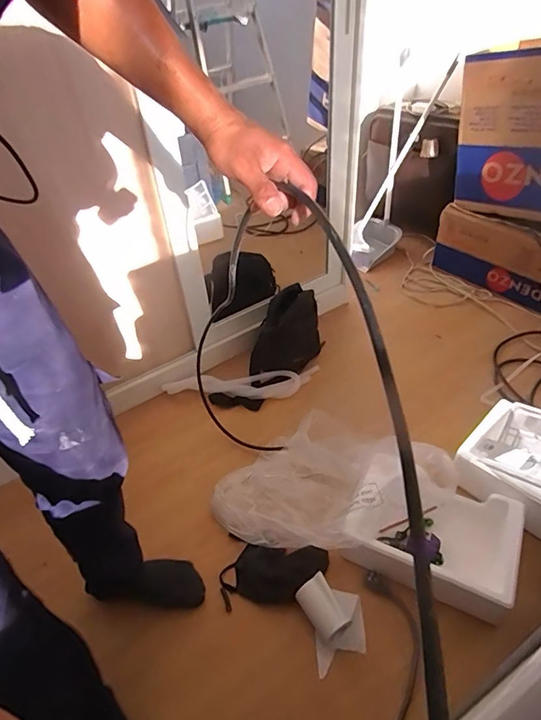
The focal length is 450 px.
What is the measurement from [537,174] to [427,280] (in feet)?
1.647

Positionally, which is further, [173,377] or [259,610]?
[173,377]

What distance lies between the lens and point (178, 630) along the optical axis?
90.4cm

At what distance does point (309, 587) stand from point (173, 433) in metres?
0.561

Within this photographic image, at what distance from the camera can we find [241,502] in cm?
107.0

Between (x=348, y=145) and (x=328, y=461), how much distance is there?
0.867m

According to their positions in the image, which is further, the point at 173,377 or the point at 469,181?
the point at 469,181

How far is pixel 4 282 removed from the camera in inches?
20.56

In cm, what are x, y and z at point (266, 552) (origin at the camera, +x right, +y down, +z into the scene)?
(-1.0, 43.5, 101.5)

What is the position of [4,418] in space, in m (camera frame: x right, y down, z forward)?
(-0.298, 0.065, 0.504)

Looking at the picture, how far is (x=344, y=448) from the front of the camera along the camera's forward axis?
44.06 inches

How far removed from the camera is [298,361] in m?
1.398

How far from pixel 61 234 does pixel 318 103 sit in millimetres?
1490

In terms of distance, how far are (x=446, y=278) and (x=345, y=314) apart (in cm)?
42.4

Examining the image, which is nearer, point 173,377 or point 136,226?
point 136,226

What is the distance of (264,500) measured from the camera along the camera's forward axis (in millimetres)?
1058

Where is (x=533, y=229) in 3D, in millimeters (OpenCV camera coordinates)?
(855, -425, 1460)

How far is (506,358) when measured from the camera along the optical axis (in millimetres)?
1469

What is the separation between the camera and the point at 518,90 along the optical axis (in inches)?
51.97

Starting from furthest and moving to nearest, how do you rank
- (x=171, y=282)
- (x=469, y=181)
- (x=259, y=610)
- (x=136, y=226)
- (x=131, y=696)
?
(x=469, y=181)
(x=171, y=282)
(x=136, y=226)
(x=259, y=610)
(x=131, y=696)

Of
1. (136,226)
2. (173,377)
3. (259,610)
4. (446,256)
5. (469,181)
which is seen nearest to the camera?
(259,610)

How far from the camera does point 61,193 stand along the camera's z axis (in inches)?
38.66

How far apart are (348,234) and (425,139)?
1.649 feet
